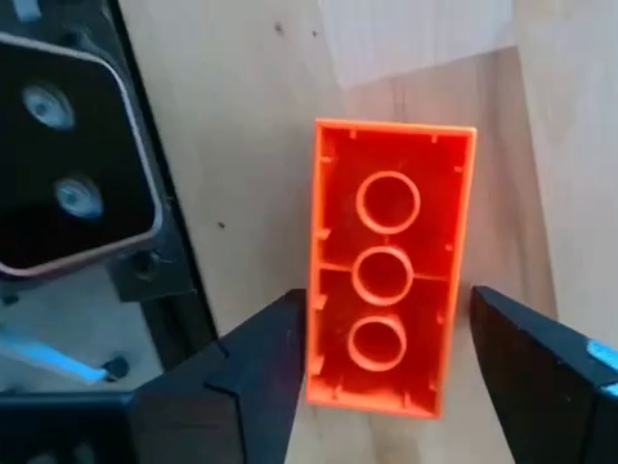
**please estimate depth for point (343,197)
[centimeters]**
9.2 cm

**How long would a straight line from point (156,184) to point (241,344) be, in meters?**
0.052 m

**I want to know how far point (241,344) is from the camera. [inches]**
3.0 in

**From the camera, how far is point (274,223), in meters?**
0.111 m

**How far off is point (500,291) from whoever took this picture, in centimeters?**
10.1 cm

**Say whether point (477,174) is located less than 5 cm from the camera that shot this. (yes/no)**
No

